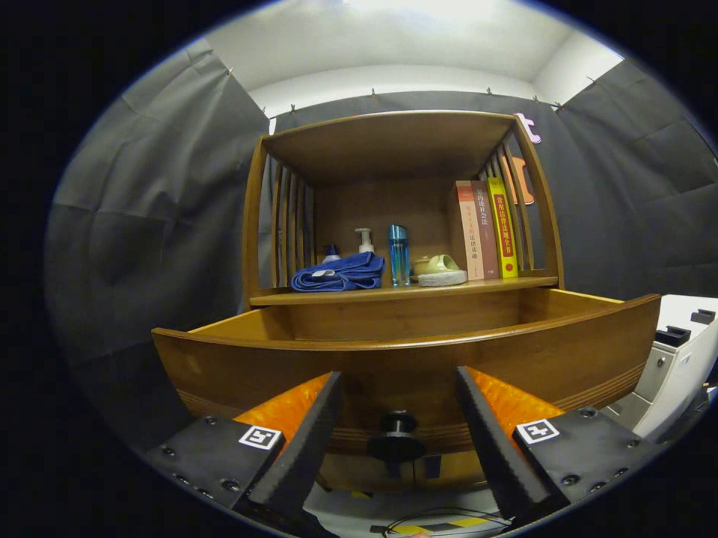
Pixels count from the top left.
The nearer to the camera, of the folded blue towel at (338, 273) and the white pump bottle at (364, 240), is the folded blue towel.
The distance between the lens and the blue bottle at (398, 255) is 69.3cm.
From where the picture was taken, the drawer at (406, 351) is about 14.3cm away.
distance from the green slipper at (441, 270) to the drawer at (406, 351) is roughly 28.8cm
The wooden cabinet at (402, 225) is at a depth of 74.2cm.
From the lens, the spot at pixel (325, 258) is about 73.7cm away.
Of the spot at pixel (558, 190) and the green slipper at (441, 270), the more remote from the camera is the spot at pixel (558, 190).
